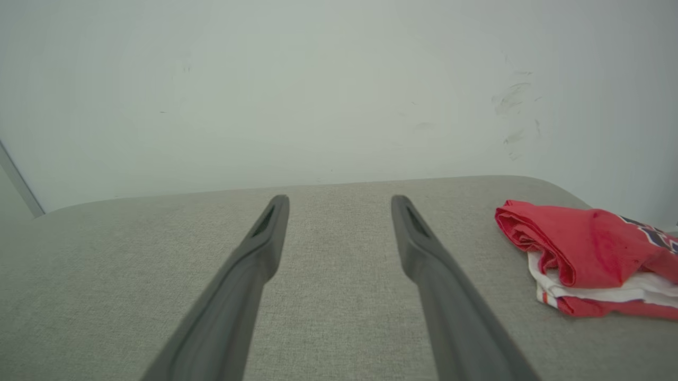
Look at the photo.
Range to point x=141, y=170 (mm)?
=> Point x=141, y=170 sits about 744 mm away.
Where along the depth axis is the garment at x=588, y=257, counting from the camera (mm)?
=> About 217 mm.
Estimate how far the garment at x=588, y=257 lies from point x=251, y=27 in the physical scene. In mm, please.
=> approx 674 mm
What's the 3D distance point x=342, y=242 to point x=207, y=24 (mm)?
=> roughly 578 mm
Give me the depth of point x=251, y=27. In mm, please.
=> Roughly 565 mm.
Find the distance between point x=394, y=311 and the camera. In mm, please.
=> I'd say 236 mm.
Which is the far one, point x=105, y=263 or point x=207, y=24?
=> Point x=207, y=24, I'd say.
